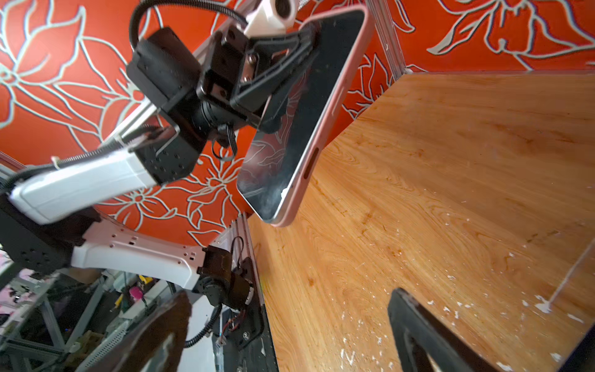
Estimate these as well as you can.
Does the end effector have to travel left to line up with the ribbed black hose located at (213, 318)?
Options: No | Yes
Yes

How far away is the phone from the hand's fingertips?
Options: 9.3 centimeters | 14.7 centimeters
9.3 centimeters

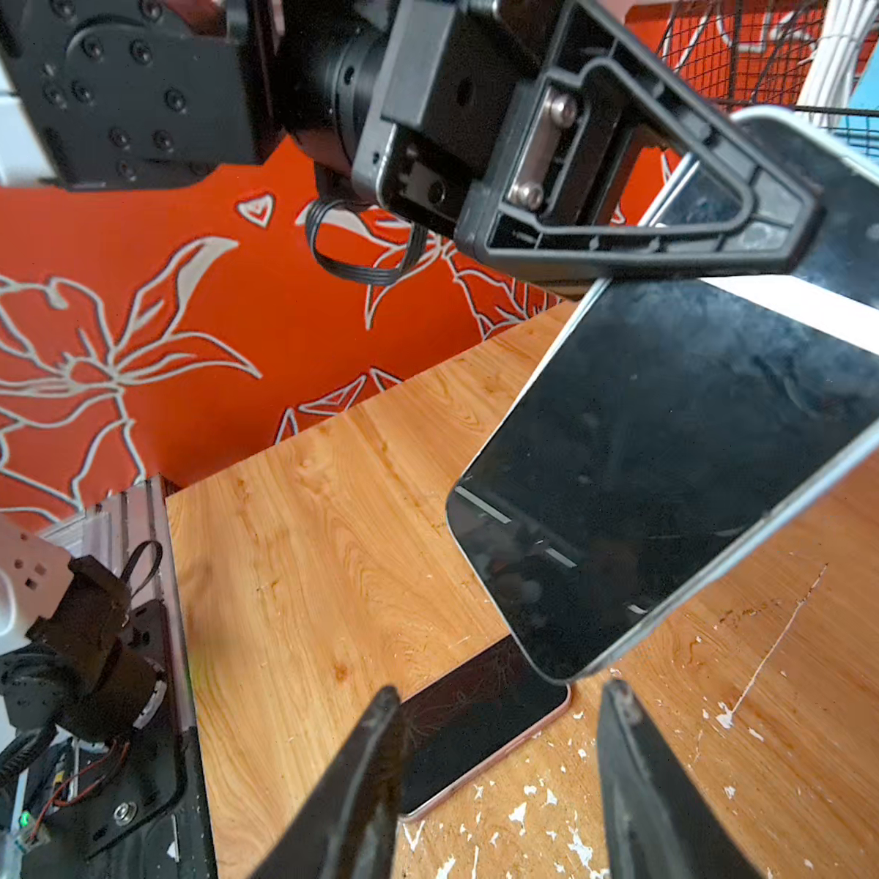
How far away is the phone located at (487, 706) from the hand's fingertips?
Options: 12.2 centimeters | 7.4 centimeters | 33.1 centimeters | 20.1 centimeters
33.1 centimeters

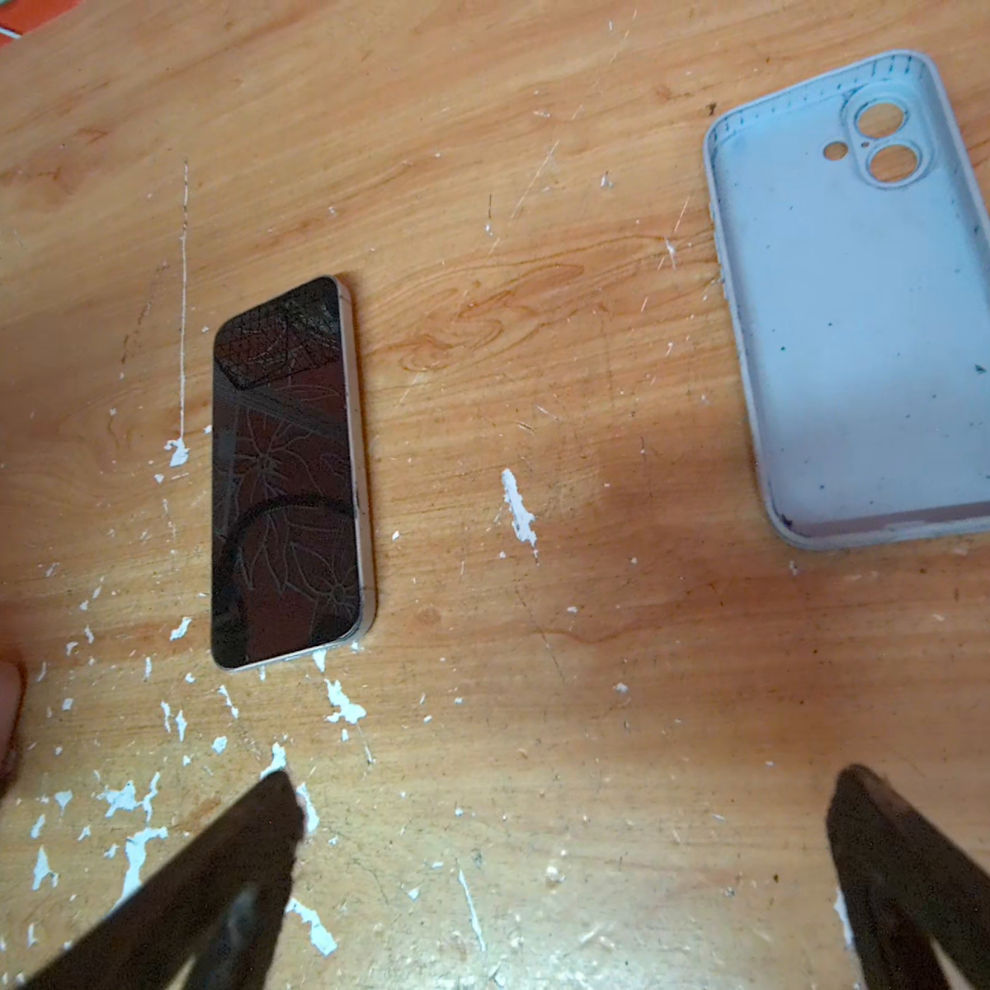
How far away is the case located at (907, 441) from the hand's fingertips?
Options: 7.6 centimeters | 13.4 centimeters
13.4 centimeters

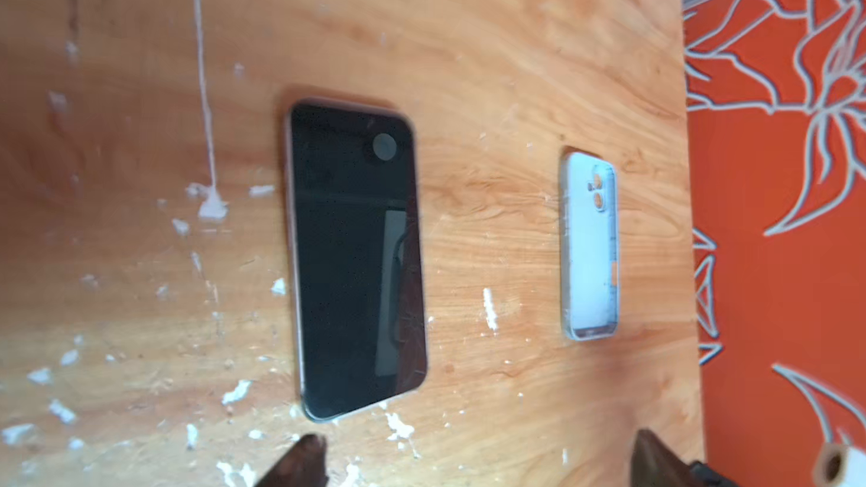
How far away is the phone located at (349, 170) from the hand's fingertips?
Options: 6.0 centimeters | 15.2 centimeters | 9.5 centimeters | 3.7 centimeters
15.2 centimeters

